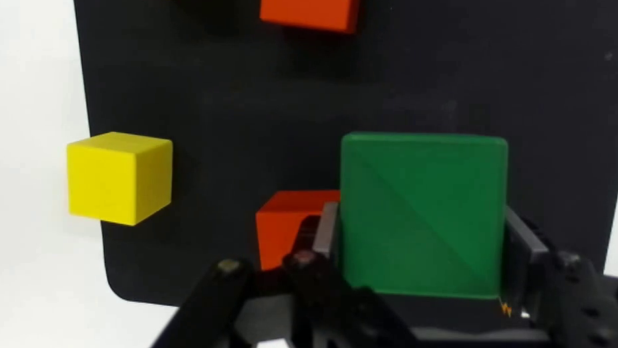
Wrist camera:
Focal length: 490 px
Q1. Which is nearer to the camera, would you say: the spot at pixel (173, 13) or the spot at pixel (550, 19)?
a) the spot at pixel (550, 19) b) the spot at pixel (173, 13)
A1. a

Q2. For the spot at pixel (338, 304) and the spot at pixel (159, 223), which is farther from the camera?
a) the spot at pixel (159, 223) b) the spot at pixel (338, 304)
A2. a

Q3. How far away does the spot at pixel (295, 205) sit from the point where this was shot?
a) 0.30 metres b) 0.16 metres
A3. a

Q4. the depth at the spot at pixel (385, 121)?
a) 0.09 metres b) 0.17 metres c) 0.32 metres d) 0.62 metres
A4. c

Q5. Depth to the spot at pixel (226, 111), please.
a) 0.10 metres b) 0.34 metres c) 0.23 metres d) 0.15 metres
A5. b

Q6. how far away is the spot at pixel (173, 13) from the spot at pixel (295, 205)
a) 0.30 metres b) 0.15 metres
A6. b

